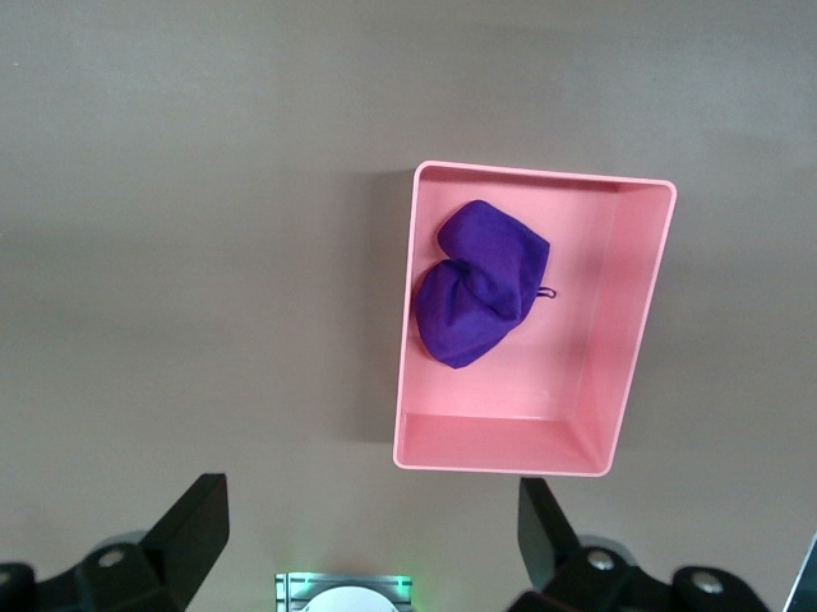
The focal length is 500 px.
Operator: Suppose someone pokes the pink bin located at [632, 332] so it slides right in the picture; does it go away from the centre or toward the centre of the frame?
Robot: away from the centre
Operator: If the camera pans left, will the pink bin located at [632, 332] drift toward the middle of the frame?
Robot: no
